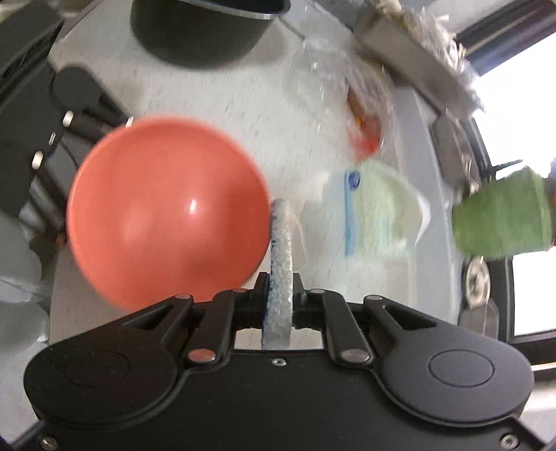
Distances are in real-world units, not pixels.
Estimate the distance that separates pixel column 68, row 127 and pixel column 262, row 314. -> 18.6 cm
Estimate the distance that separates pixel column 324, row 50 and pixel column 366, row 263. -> 31.8 cm
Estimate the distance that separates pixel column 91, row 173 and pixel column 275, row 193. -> 20.3 cm
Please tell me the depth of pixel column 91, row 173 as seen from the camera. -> 13.0 cm
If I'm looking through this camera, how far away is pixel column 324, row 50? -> 32.3 cm
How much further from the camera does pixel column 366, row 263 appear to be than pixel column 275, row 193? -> 4.8 cm
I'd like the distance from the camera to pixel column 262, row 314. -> 9.7 cm
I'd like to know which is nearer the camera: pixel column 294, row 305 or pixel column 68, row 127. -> pixel column 294, row 305
